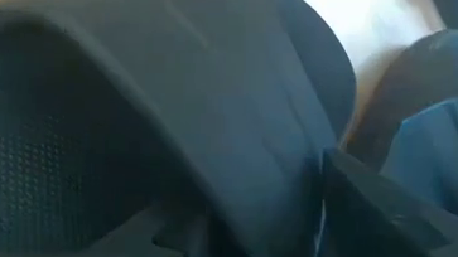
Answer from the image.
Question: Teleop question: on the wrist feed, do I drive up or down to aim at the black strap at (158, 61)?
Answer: Up.

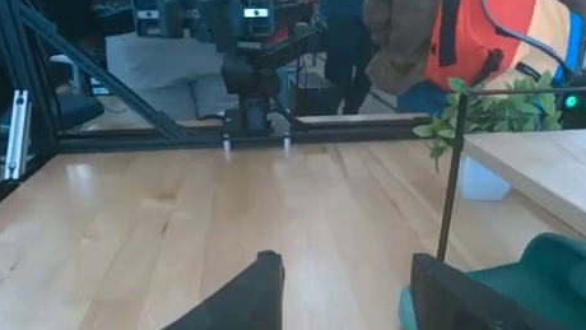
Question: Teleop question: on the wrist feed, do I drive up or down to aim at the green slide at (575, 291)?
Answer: Down.

